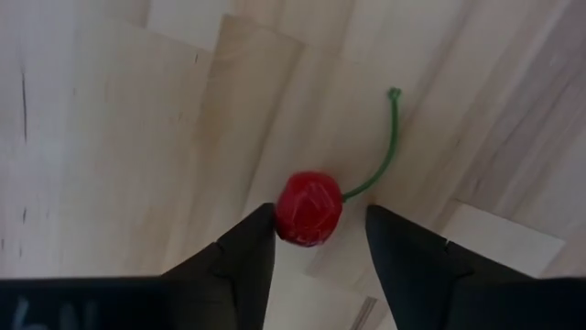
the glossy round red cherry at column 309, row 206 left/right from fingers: Left by 0.6 centimeters
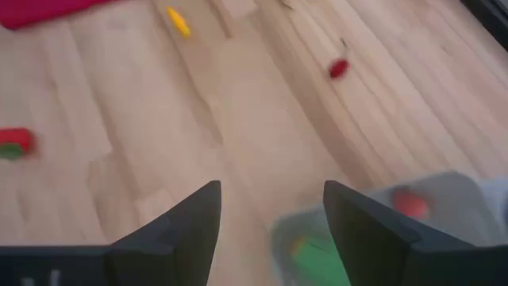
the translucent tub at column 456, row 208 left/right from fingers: Right by 19.9 centimeters
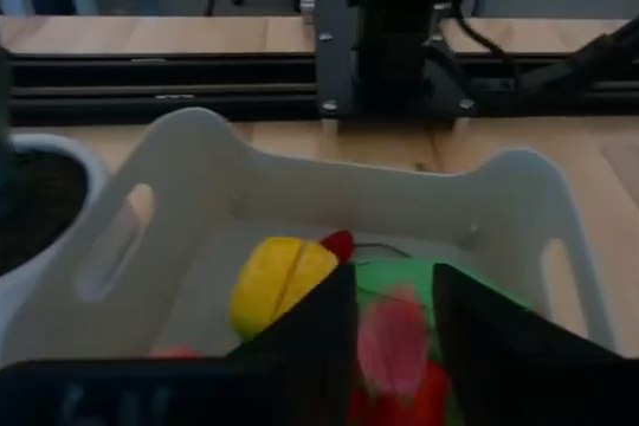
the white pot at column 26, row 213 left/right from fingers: Left by 15.0 centimeters
